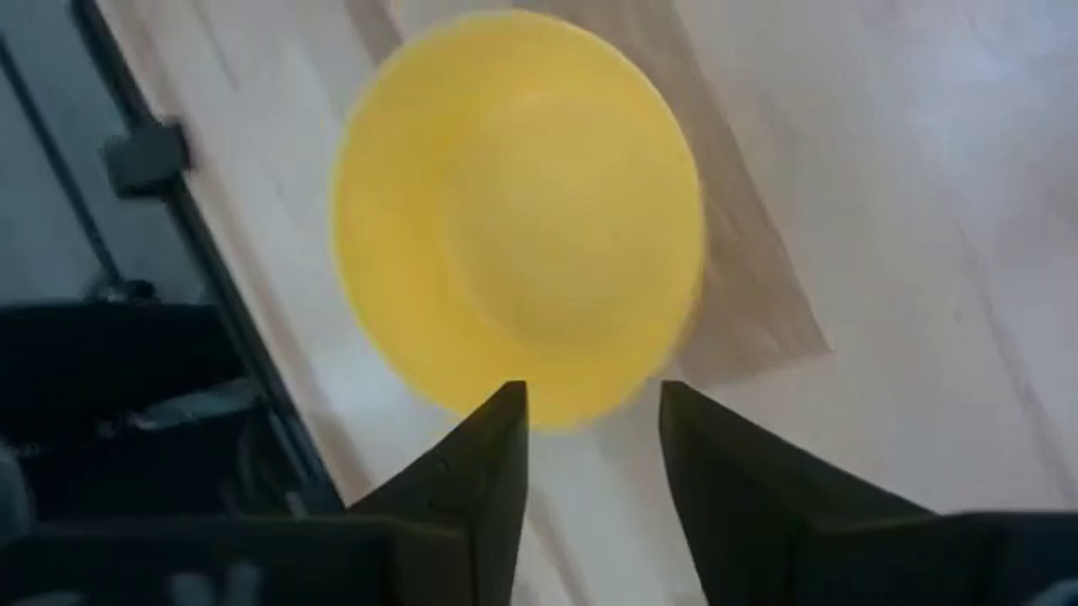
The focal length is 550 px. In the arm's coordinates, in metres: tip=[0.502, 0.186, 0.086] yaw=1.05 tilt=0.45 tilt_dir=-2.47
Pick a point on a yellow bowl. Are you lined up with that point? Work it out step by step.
Yellow bowl: at (517, 214)
Going straight down, the gripper lands at: (680, 313)
Error right in the picture ≈ -0.056 m
Error up in the picture ≈ 0.034 m
Picture right, in the arm's axes = (cos(yaw), sin(yaw)) = (cos(1.05), sin(1.05)) = (0.498, 0.867)
Picture up, in the arm's axes = (-sin(yaw), cos(yaw)) = (-0.867, 0.498)
Move = error right * picture right + error up * picture up = -0.056 * (0.498, 0.867) + 0.034 * (-0.867, 0.498) = (-0.057, -0.032) m
Goal = tip + move = (0.502, 0.186) + (-0.057, -0.032) = (0.445, 0.154) m
Distance to move = sqrt((-0.057)^2 + (-0.032)^2) = 0.065 m
Lined up (within 0.02 m)? 0.065 >= 0.02, so no
